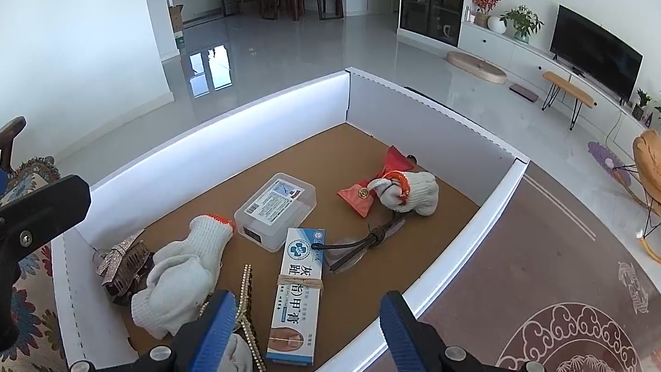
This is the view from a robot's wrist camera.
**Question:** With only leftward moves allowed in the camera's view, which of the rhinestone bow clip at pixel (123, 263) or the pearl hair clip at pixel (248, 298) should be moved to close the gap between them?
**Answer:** the pearl hair clip

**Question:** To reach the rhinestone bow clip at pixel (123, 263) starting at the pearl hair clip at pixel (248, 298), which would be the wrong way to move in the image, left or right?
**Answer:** right

